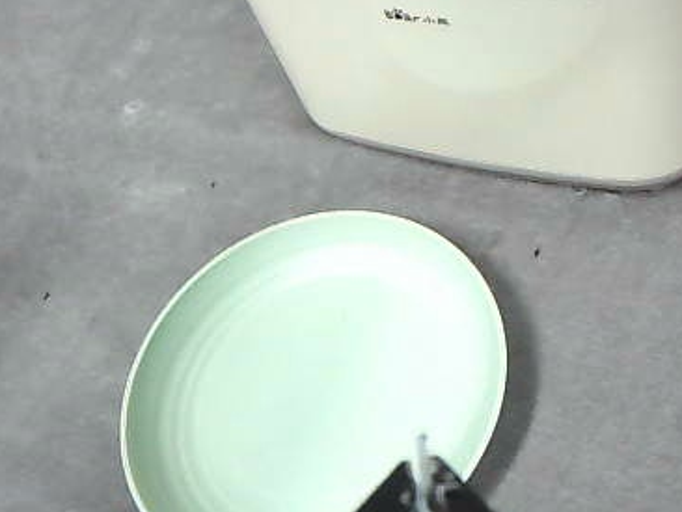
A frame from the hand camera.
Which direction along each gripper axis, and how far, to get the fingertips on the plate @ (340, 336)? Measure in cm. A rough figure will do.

4 cm left, then 9 cm down, then 29 cm forward

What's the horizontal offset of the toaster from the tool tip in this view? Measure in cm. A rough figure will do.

6 cm right

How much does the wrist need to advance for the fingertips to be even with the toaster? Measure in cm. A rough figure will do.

25 cm

